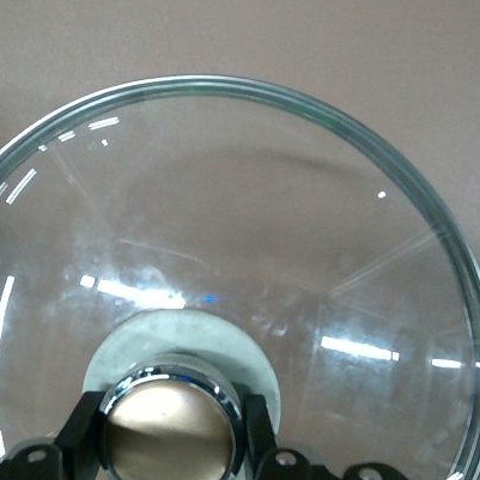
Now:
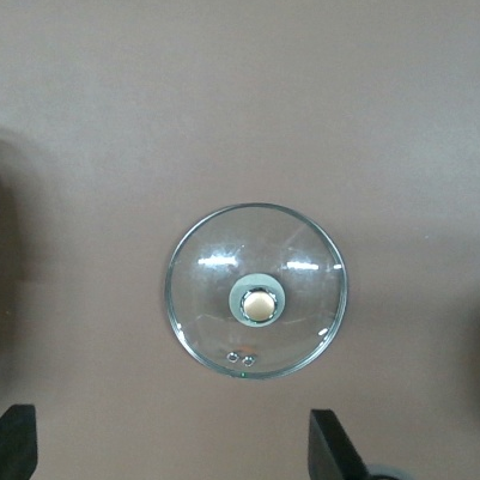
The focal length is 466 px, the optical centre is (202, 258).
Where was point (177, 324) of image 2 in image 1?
hidden
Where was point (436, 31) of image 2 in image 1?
out of view
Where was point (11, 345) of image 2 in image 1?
out of view
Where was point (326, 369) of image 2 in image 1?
out of view
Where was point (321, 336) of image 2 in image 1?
hidden
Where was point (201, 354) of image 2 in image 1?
hidden
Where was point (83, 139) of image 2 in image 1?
[45, 68]
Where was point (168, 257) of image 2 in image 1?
hidden
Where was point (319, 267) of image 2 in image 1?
[394, 360]
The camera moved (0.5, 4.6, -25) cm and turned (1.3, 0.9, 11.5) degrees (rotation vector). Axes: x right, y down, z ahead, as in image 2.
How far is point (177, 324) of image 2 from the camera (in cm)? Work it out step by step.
In image 1: hidden, so can't triangulate
Estimated depth ≈ 63.4 cm
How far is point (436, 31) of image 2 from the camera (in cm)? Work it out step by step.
In image 1: out of view, so can't triangulate
Estimated depth ≈ 56.3 cm
